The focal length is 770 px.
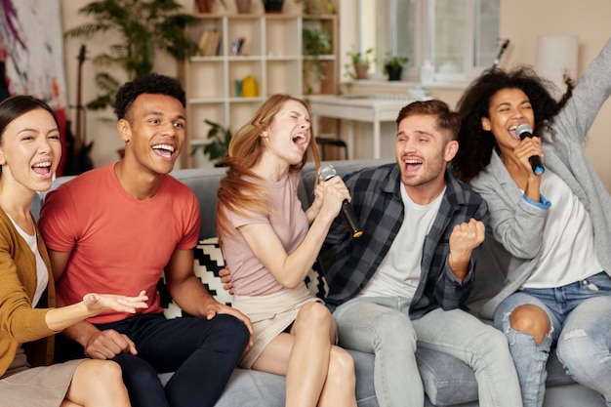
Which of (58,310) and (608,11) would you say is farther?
(608,11)

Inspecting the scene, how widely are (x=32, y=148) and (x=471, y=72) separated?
14.0 feet

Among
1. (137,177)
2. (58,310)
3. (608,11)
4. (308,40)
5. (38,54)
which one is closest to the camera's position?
(58,310)

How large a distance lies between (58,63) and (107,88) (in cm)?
41

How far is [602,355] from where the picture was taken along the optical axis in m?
2.06

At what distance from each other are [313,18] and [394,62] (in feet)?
2.74

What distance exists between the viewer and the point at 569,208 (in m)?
2.39

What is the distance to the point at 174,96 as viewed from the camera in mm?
2084

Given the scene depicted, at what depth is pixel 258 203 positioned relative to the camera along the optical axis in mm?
2080

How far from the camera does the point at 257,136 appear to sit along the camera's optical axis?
7.13ft

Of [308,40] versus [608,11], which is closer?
[608,11]

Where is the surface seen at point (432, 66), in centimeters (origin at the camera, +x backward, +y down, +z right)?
(-596, -106, 99)

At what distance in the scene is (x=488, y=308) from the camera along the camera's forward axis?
7.86 ft

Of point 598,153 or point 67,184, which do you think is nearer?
point 67,184

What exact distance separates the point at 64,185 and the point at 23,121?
1.01 ft

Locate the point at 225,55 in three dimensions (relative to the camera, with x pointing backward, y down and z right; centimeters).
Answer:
(-632, -122, -65)

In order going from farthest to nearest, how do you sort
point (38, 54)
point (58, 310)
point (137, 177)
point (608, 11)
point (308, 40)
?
point (308, 40) → point (38, 54) → point (608, 11) → point (137, 177) → point (58, 310)

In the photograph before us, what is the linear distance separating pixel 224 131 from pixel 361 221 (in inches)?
156

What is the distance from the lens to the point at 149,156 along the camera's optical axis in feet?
6.54

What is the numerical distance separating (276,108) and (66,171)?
3835mm

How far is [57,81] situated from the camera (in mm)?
5645

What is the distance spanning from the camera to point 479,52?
5480 mm

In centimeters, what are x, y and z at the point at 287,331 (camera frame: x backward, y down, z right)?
(-211, 35, -5)
